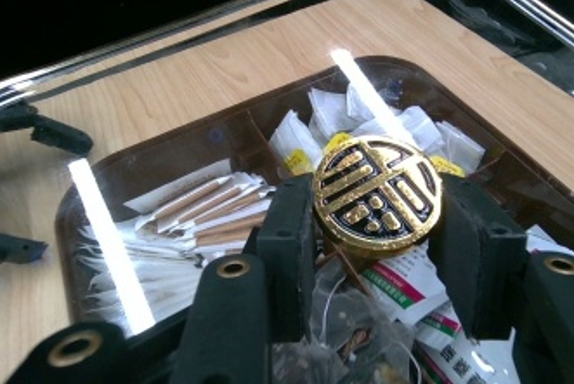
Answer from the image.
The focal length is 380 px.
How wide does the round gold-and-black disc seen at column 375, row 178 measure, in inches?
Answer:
1.2 in
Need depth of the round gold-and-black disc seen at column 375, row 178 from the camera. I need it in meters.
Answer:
0.095 m
